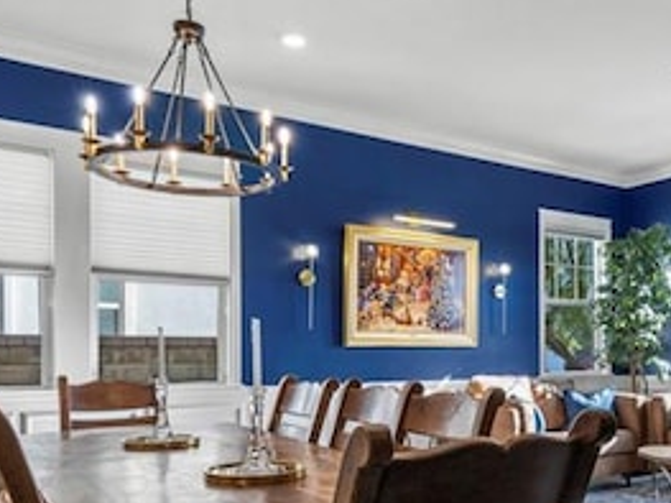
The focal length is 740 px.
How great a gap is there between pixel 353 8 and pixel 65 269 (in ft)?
7.17

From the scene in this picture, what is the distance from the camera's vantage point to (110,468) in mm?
2107

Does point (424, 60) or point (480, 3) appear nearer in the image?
point (480, 3)

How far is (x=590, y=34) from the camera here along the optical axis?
4068 millimetres

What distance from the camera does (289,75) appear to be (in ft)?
16.0

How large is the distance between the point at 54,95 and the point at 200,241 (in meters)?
1.12

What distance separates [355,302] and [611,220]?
9.91 feet

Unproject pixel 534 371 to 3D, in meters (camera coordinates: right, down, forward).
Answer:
(1.78, 1.07, 6.29)

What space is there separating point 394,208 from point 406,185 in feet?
0.75

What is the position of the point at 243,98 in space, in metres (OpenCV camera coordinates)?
(-0.55, -0.96, 5.16)

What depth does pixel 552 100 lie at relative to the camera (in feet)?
16.9

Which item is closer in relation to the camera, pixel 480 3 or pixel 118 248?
pixel 480 3

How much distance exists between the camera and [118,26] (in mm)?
4323

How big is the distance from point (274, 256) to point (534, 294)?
2.47m

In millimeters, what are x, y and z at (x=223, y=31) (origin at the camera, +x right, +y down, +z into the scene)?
(-552, -1133, 4293)

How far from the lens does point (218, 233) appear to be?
5058 millimetres

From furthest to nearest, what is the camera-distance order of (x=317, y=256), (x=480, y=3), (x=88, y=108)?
(x=317, y=256)
(x=480, y=3)
(x=88, y=108)

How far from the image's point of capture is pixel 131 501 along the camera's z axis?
1602 millimetres

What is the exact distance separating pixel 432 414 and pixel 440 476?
120 cm

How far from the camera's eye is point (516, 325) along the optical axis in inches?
246

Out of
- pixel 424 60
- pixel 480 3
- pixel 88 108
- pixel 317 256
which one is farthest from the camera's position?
pixel 317 256

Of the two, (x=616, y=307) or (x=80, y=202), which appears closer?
(x=80, y=202)

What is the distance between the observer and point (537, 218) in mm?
6469
